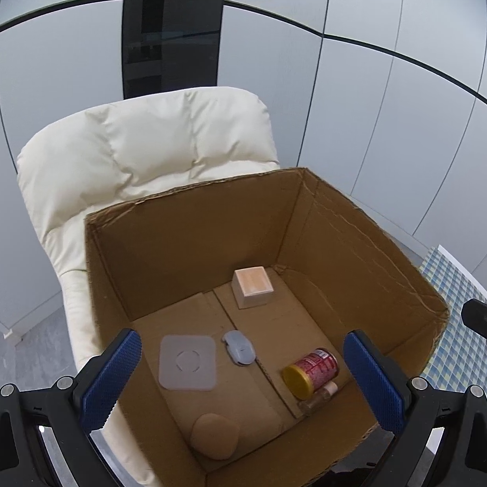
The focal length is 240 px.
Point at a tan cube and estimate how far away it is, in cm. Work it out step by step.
Pixel: (252, 288)
Opposite edges: (248, 268), (256, 305)
Size in the image = √((256 - 248)² + (305 - 268)²) = 38 px
Actual size ≈ 6.3 cm
Distance from the camera = focal length · actual size / size in the image = 240 · 6.3 / 38 = 39.8 cm
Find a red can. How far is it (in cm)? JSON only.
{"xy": [318, 368], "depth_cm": 28.8}
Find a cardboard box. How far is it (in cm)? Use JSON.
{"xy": [163, 256], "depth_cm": 29.6}
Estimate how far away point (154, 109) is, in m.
0.355
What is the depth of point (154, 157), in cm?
38.9
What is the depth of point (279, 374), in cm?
33.1
